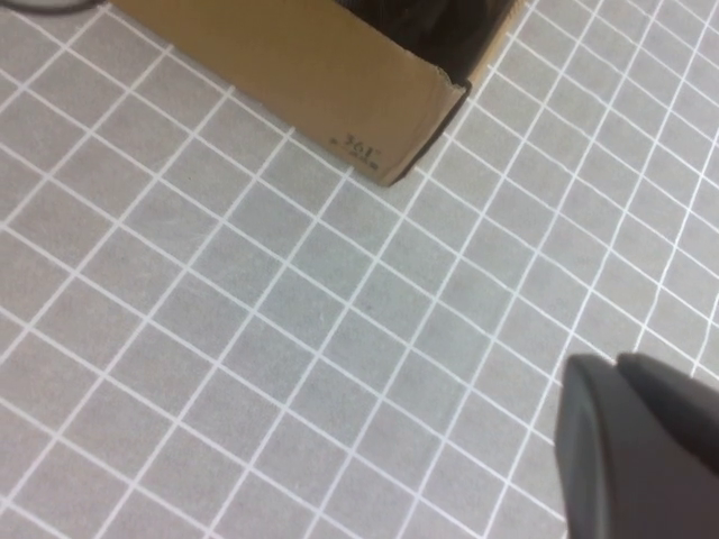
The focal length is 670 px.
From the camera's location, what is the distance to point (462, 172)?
19.54 inches

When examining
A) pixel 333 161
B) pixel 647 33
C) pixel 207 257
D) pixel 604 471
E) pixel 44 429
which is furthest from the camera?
pixel 647 33

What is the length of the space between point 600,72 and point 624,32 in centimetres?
5.7

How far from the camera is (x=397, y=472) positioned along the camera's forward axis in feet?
1.347

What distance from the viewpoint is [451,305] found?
0.458 m

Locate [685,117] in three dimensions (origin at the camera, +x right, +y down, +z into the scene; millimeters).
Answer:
(288, -137, 584)

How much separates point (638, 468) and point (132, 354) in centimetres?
34.9

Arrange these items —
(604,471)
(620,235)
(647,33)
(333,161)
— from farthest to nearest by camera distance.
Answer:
(647,33)
(620,235)
(333,161)
(604,471)

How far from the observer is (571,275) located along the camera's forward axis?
1.627 ft

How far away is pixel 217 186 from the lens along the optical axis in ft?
1.425

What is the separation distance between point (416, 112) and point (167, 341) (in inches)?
7.68

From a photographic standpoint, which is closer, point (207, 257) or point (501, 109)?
point (207, 257)

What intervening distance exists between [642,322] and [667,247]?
72mm

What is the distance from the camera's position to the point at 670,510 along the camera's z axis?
0.063 m

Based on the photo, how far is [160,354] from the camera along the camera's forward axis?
0.391m

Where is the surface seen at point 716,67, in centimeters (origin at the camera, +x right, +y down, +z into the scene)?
(33.2, -19.0, 61.7)

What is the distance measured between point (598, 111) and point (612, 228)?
0.104 m

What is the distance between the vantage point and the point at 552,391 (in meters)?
0.461

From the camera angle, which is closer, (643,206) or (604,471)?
(604,471)

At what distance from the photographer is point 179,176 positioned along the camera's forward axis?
0.429 m

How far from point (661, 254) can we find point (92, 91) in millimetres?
426

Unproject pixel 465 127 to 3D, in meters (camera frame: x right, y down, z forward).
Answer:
(0.087, -0.113, 0.510)

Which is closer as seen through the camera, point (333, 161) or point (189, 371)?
point (189, 371)
